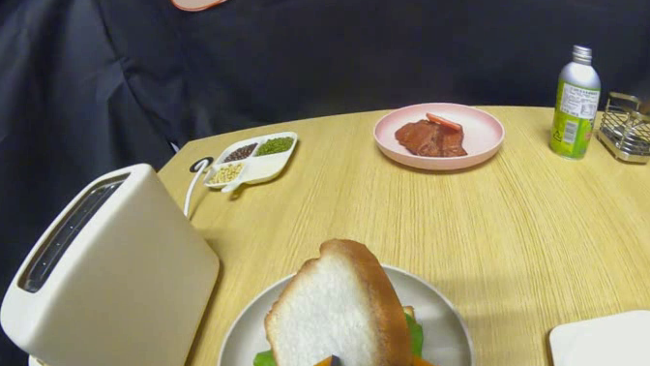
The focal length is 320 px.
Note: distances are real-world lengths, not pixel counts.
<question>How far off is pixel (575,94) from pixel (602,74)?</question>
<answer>roughly 37.1 cm</answer>
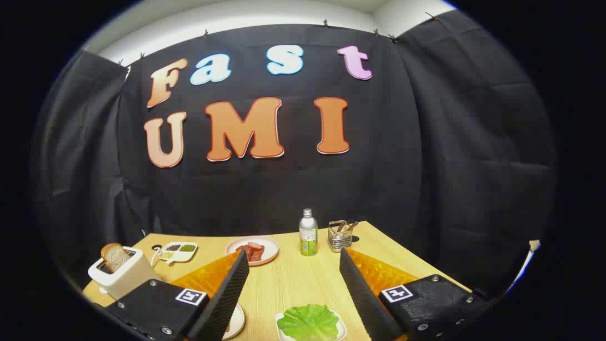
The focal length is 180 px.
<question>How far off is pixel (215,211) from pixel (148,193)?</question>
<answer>roughly 47.1 cm</answer>
